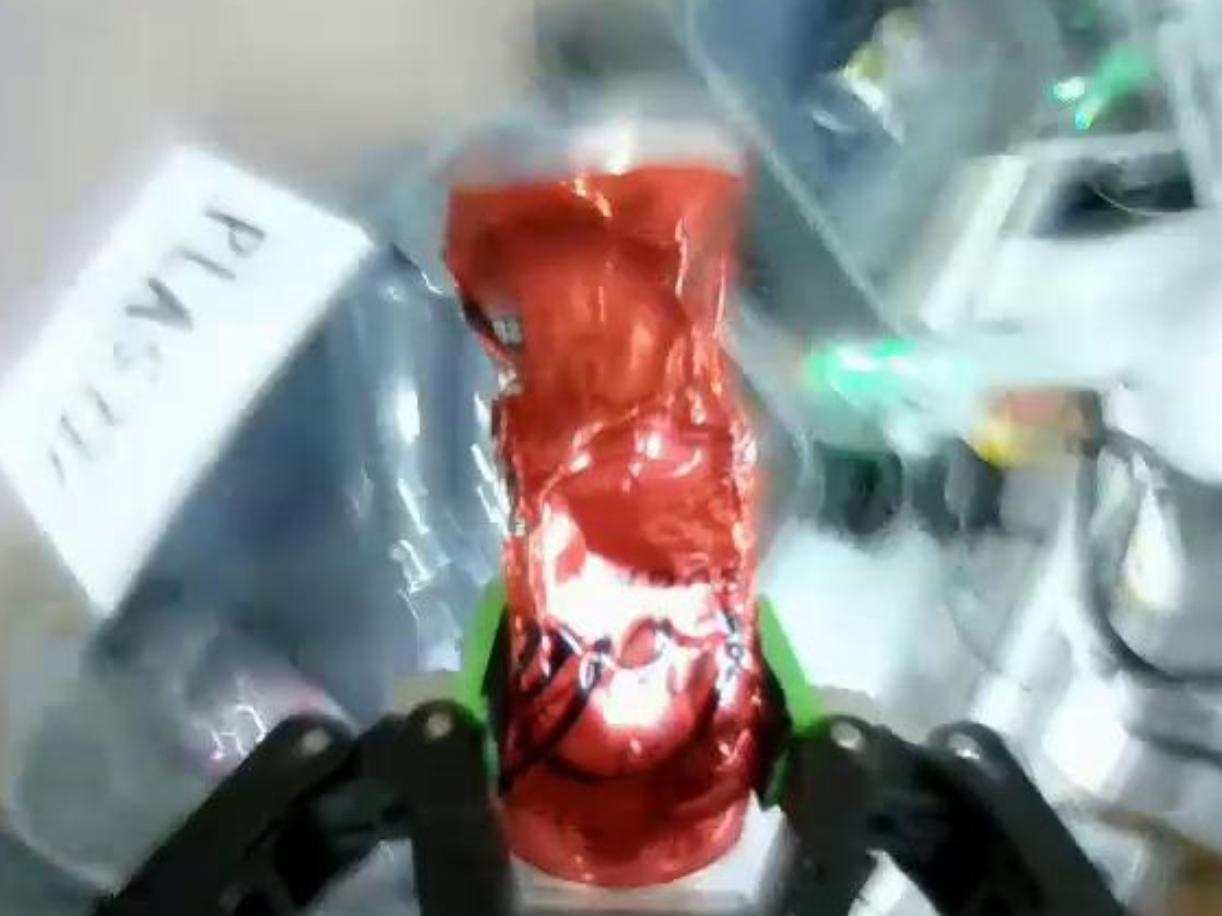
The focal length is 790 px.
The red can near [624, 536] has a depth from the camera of 4.7 inches.
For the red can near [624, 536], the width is 1.5 inches.
